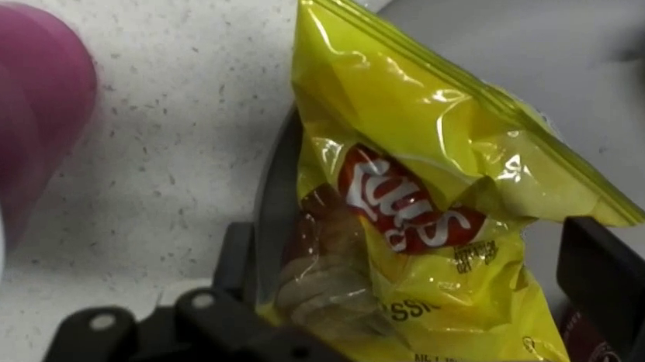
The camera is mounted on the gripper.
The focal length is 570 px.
A string stretched from the pink cup at (41,76) to the yellow chip bag at (421,131) would measure 11.5 centimeters.
Checking the grey plate at (584,7) against the pink cup at (41,76), the one with less depth is the pink cup.
For point (5,172) versus the yellow chip bag at (421,131), the deeper object is the yellow chip bag at (421,131).
The z-distance from the camera to point (240,228) is 15.2 centimeters.
Point (353,152) has a depth from the camera of 18.3 centimeters.
Looking through the camera, point (327,146) is about 18.6 centimeters away.
The estimated depth of point (307,105) from the camera is 18.5 centimeters.
